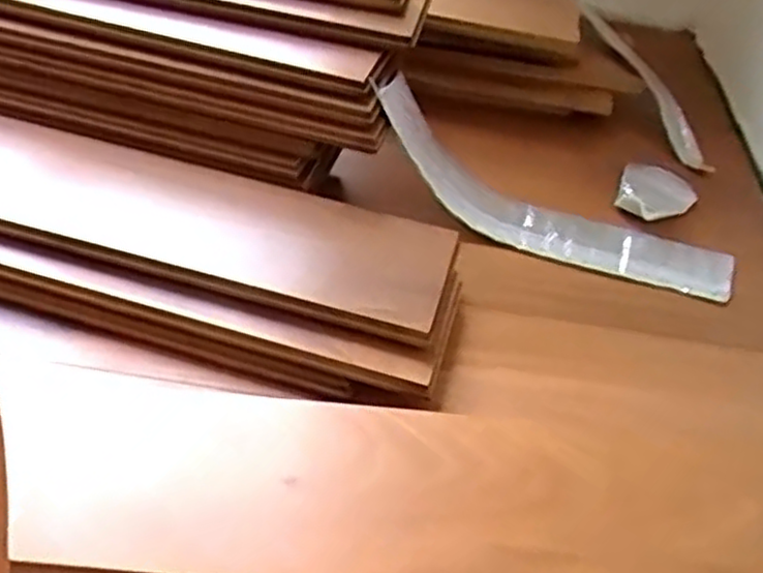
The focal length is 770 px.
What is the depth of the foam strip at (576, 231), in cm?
73.2
